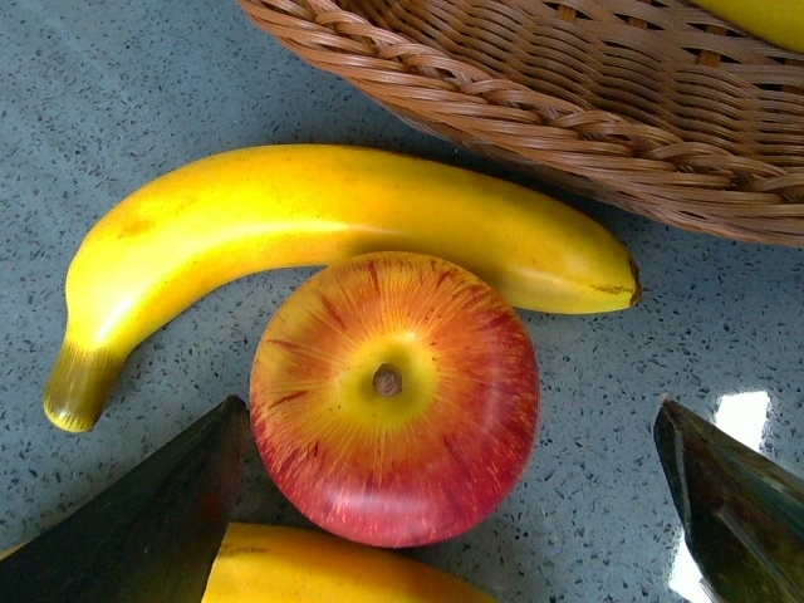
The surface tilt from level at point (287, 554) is 47°.
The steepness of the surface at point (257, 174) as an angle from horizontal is 8°.
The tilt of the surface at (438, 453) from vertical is 88°.
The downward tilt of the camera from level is 68°.
